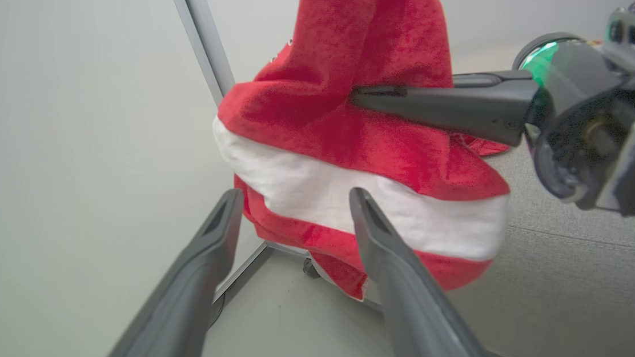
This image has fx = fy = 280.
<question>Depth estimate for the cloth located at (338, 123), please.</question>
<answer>0.16 m.</answer>
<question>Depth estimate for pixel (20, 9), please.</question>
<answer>0.36 m.</answer>
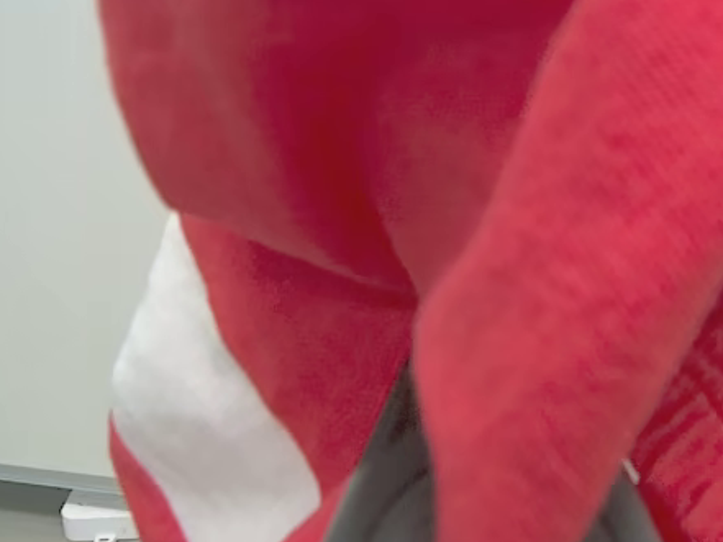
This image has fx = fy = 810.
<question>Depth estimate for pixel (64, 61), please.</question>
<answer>0.68 m.</answer>
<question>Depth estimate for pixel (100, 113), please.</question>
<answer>0.68 m.</answer>
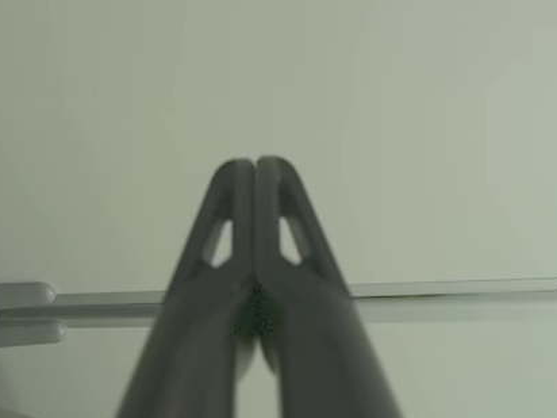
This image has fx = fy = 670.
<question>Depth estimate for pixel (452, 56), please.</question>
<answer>0.72 m.</answer>
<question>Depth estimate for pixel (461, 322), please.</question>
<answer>0.94 m.</answer>
